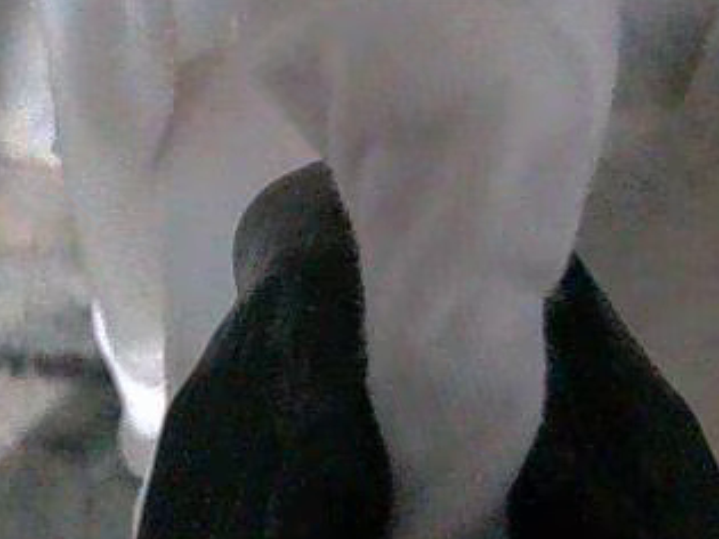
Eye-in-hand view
[INFO] distant one of the spot at (53, 282), the spot at (498, 405): the spot at (53, 282)
[INFO] d(the spot at (53, 282), the spot at (699, 133)): 507 mm
[INFO] range the spot at (498, 405) to the spot at (7, 39): 721 mm
[INFO] the spot at (699, 133) distance from lens: 731 mm
[INFO] straight-line distance the spot at (407, 140) to the spot at (206, 30): 48 mm
[INFO] the spot at (26, 106) camera range: 684 mm
